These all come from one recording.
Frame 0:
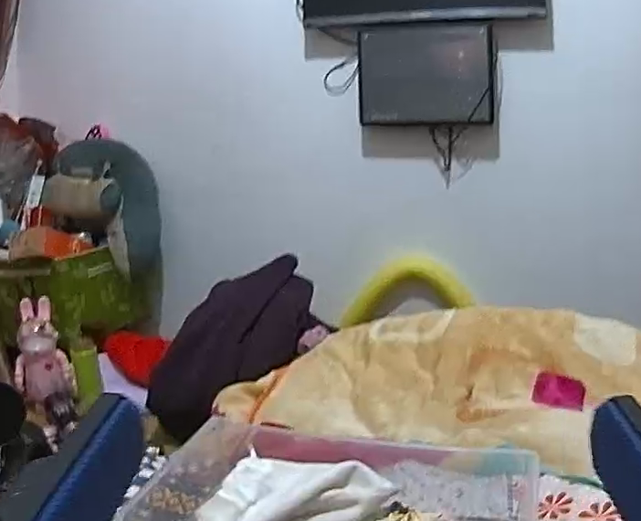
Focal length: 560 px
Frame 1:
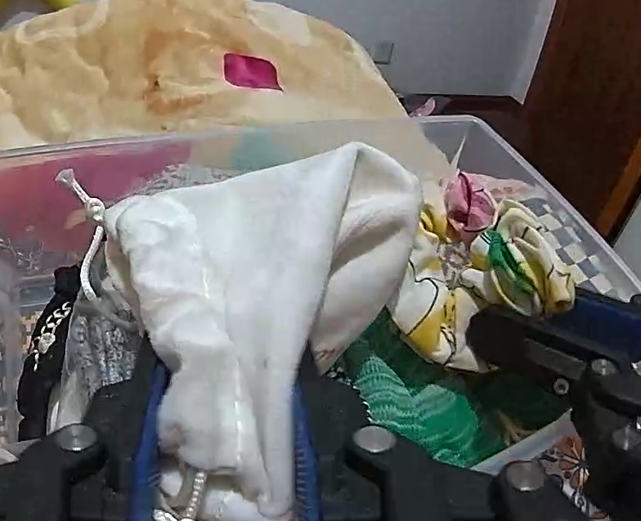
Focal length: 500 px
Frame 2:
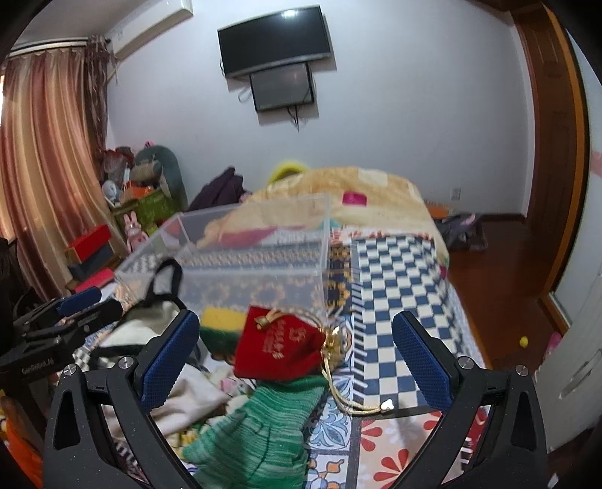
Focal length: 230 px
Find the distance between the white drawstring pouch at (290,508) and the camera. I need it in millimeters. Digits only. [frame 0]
313
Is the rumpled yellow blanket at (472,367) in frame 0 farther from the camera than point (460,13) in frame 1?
No
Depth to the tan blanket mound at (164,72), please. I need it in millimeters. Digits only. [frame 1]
626
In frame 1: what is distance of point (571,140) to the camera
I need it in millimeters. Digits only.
2049
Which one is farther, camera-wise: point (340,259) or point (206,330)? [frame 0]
point (340,259)
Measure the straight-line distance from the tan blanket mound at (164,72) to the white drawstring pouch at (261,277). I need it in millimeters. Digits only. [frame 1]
602
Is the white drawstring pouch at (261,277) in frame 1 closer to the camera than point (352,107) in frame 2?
Yes
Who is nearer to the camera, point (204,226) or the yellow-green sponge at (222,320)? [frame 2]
yellow-green sponge at (222,320)
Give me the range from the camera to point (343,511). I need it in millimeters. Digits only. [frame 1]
70
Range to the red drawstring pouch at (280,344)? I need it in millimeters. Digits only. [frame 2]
161
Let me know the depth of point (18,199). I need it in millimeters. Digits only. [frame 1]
172
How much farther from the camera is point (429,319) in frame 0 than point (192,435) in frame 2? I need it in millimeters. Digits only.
887
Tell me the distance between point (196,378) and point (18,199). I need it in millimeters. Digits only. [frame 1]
131
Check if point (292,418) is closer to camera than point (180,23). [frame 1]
Yes
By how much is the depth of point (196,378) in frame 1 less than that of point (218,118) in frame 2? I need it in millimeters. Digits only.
1366
